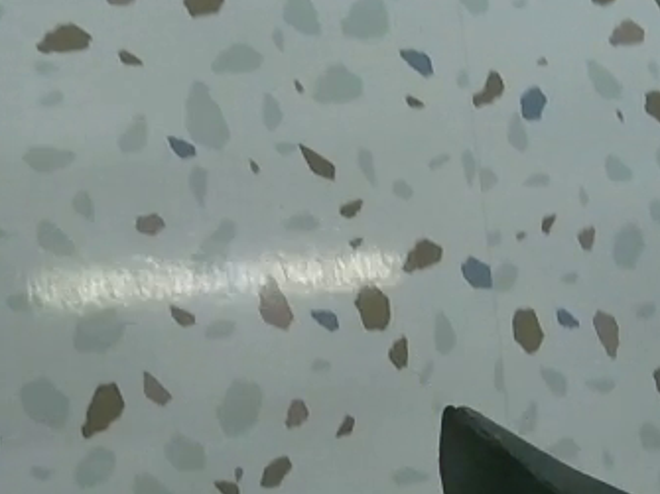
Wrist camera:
> How far is the spot at column 46, row 142 from me, looking through this camera? Tell me briefly.
About 0.266 m from the camera.
> Would you say the spot at column 0, row 56 sits under 0.1 m away from the camera? True or false?
false
> does the spot at column 402, row 172 sit closer to the lens than the spot at column 597, row 40 does
True or false?
true
> Would the spot at column 221, row 327 be more than 0.1 m from the camera in this shot? True or false?
true
> Now determine: the spot at column 142, row 290 or the spot at column 645, row 351, which is farther from the camera? Answer in a sentence.
The spot at column 645, row 351 is the more distant one.
